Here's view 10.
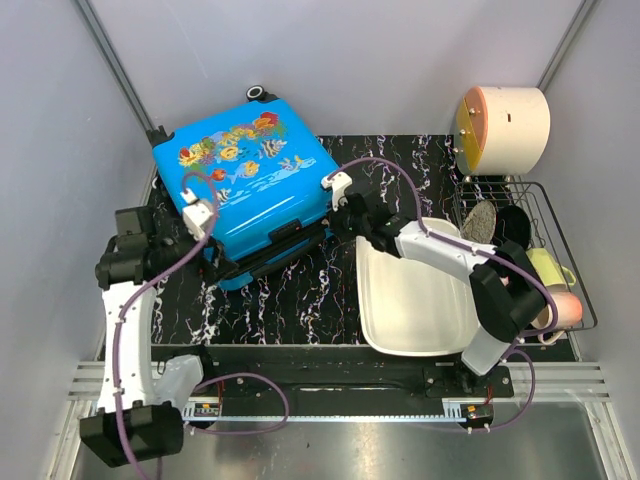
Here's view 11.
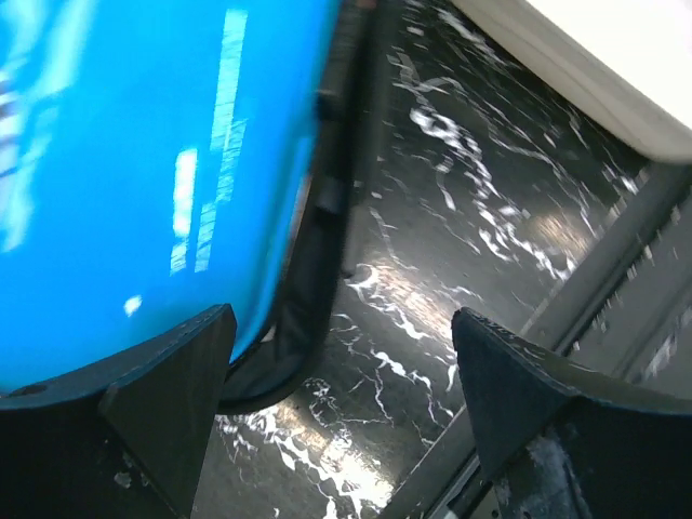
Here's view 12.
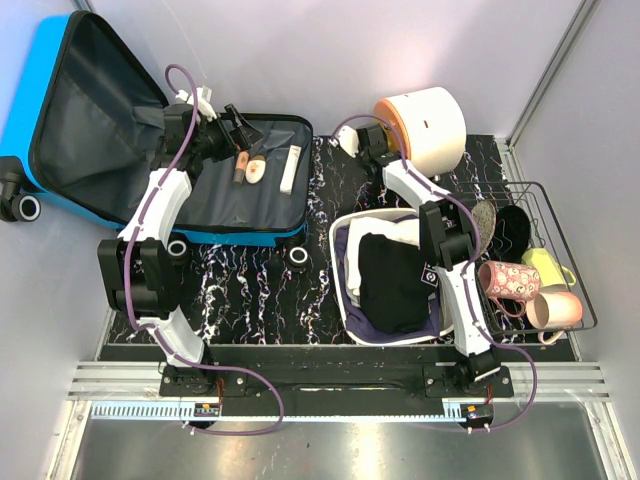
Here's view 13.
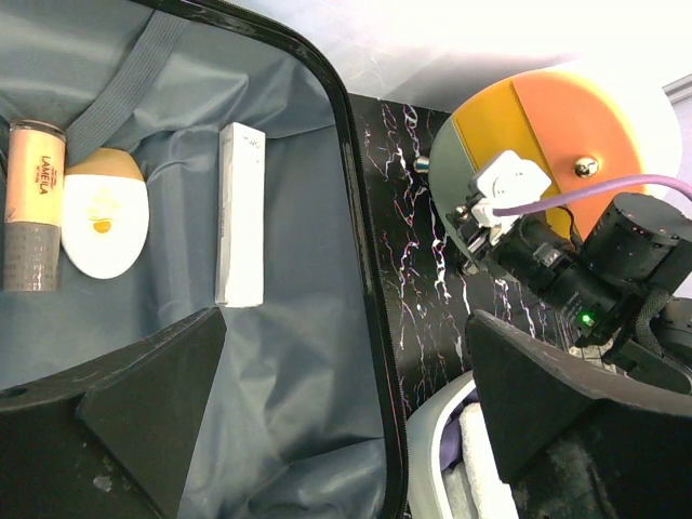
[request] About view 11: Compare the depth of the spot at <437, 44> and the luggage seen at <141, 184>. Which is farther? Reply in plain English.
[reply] My answer is the spot at <437, 44>.
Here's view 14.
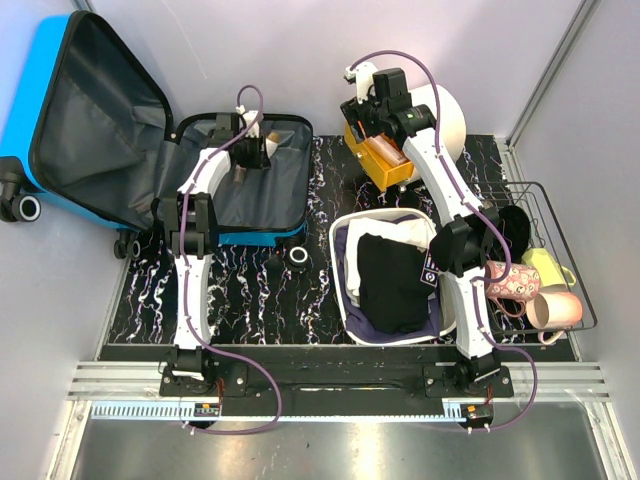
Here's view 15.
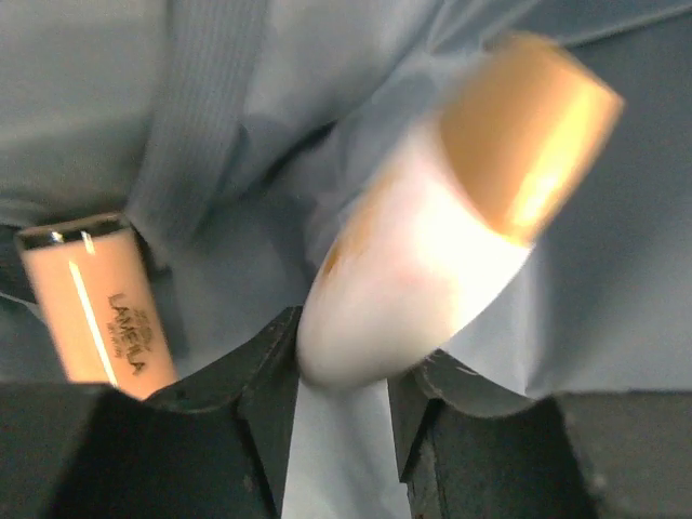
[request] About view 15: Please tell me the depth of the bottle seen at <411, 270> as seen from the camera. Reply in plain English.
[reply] Estimated at 8.0 centimeters.
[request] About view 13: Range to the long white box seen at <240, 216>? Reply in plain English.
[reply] Maybe 37.1 centimeters.
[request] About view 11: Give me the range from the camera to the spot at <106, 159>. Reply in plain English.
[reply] Roughly 15.4 centimeters.
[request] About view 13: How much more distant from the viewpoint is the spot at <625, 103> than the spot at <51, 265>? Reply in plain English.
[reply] About 10.4 centimeters.
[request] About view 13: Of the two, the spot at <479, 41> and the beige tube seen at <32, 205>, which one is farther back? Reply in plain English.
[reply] The more distant is the spot at <479, 41>.
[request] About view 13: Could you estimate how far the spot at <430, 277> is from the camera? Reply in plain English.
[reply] Roughly 55.1 centimeters from the viewpoint.
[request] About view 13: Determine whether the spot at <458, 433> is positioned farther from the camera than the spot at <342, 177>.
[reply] Yes.
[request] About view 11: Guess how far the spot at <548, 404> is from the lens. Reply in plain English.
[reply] Maybe 8.0 centimeters.
